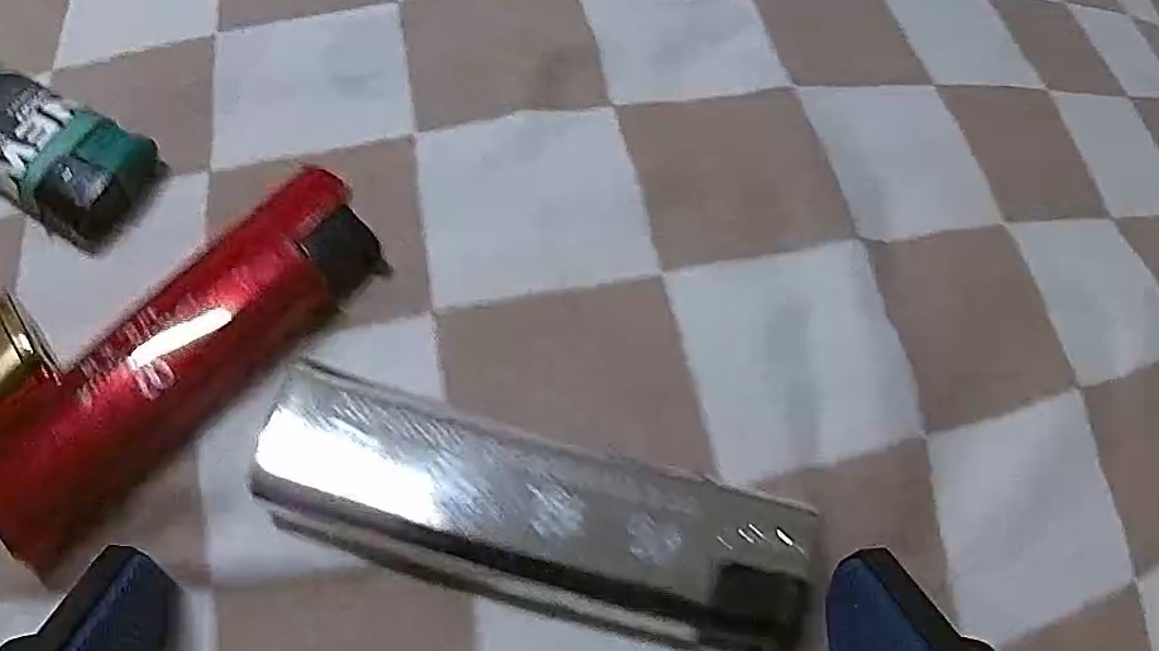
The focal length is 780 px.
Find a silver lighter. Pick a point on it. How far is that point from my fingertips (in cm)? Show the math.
Where the fingertips would meet: at (508, 546), depth ≈ 12.9 cm
Silver lighter: at (531, 512), depth ≈ 10.3 cm
Forward = object depth - fingertip depth = 10.3 - 12.9 = -2.6 cm
Right of the fingertips ≈ 0.3 cm
Down from the fingertips ≈ -1.2 cm
Straight-line distance = sqrt(forward^2 + right^2 + down^2) = sqrt((-2.6)^2 + 0.3^2 + (-1.2)^2) = 2.9 cm
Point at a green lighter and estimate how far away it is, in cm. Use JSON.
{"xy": [28, 137], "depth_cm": 12.8}
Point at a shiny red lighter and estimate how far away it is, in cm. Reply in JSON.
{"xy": [175, 364], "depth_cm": 11.1}
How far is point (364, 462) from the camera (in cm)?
10.5
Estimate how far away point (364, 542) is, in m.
0.10
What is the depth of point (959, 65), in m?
0.16
